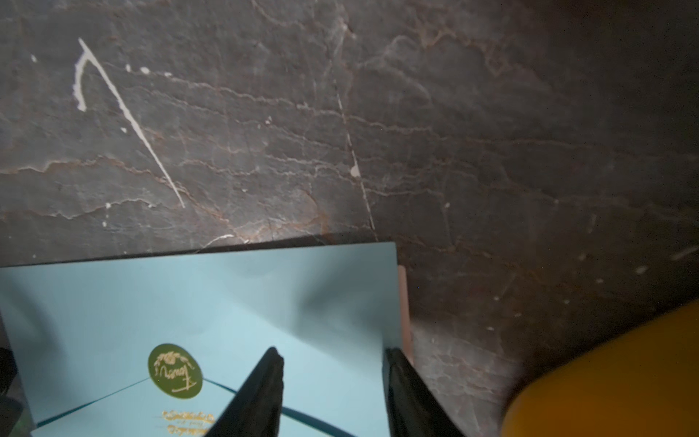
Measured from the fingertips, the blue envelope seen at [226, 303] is 2 inches away.
